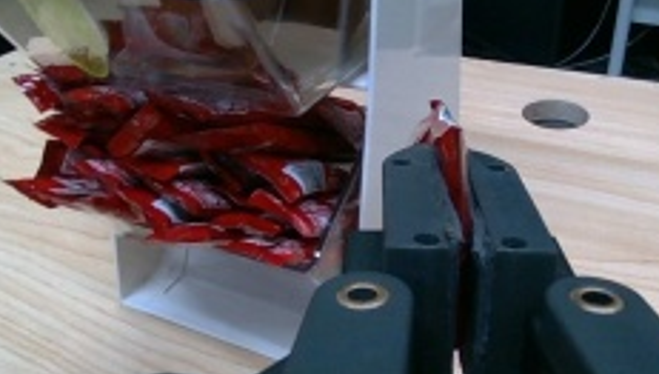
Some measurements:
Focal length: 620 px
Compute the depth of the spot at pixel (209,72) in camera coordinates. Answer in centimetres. The camera is 20.7 centimetres from the spot at pixel (209,72).
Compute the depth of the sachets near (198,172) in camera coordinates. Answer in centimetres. The camera is 23.8 centimetres from the sachets near (198,172).
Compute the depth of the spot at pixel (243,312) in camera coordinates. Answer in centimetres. The camera is 31.3 centimetres from the spot at pixel (243,312).
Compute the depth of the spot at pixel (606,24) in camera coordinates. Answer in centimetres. The camera is 177.4 centimetres from the spot at pixel (606,24).
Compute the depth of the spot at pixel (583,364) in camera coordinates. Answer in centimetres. The camera is 6.1 centimetres from the spot at pixel (583,364).
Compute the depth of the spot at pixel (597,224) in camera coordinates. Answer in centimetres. The camera is 34.2 centimetres from the spot at pixel (597,224).
